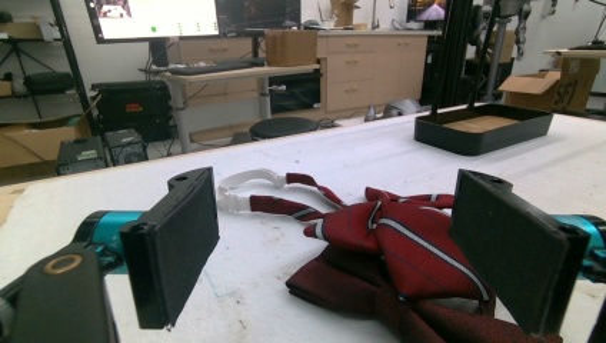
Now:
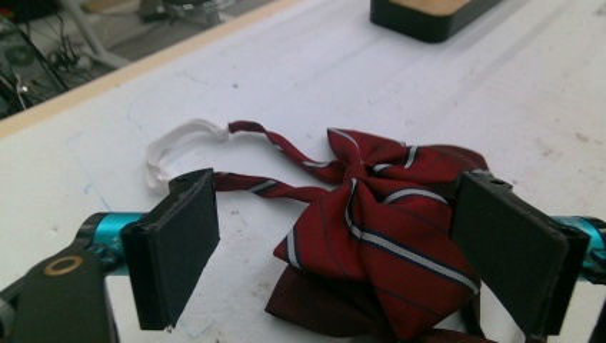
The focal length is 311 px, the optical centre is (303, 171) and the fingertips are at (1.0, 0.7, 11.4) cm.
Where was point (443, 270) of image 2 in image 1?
[447, 259]
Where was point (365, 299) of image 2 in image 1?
[374, 273]
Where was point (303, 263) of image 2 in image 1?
[327, 236]
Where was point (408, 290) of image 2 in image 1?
[413, 260]
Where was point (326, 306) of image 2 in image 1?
[340, 280]
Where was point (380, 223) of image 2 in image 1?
[397, 214]
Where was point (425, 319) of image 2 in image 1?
[426, 283]
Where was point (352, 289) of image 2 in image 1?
[364, 267]
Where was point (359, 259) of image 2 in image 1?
[374, 237]
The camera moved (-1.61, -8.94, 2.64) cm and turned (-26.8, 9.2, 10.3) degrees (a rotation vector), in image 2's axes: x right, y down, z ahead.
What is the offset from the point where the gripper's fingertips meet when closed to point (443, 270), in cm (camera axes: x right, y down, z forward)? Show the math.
Same point in image 1: (447, 259)
Lens distortion: small
Without the rotation = (447, 259) rotated by (26.8, -9.2, -10.3) degrees = (389, 89)
Disparity in y = 89 - 270 = -181 px
Pixels from centre = 89 - 171 = -82 px
Depth = (focal length × move down - pixels from centre × move ahead) / disparity = (311 × (-8.94) - (-82) × 2.64) / (-181) = (-2780.34 - (-216.48)) / (-181) = -2563.86 / (-181) = 14.2 cm
Right of the camera = (x - centre x) × depth / focal length = (443 - 303) × 14.2 / 311 = 6.4 cm
Down from the camera = (y - centre y) × depth / focal length = (270 - 171) × 14.2 / 311 = 4.5 cm
Offset = (right, down, depth) - fingertips = (6.4, 4.5, 14.2) - (1.0, 0.7, 11.4) = (5.4, 3.8, 2.8) cm
If I closed now, would that point be between the fingertips? no
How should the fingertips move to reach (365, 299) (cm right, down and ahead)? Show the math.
Same point in image 1: (374, 273)
Lens distortion: small
Without the rotation = (374, 273) rotated by (26.8, -9.2, -10.3) degrees = (324, 114)
Disparity in y = 114 - 299 = -185 px
Pixels from centre = 114 - 171 = -57 px
Depth = (focal length × move down - pixels from centre × move ahead) / disparity = (311 × (-8.94) - (-57) × 2.64) / (-185) = (-2780.34 - (-150.48)) / (-185) = -2629.86 / (-185) = 14.2 cm
Right of the camera = (x - centre x) × depth / focal length = (365 - 303) × 14.2 / 311 = 2.8 cm
Down from the camera = (y - centre y) × depth / focal length = (299 - 171) × 14.2 / 311 = 5.8 cm
Offset = (right, down, depth) - fingertips = (2.8, 5.8, 14.2) - (1.0, 0.7, 11.4) = (1.8, 5.1, 2.8) cm
If I closed now, would that point be between the fingertips? no
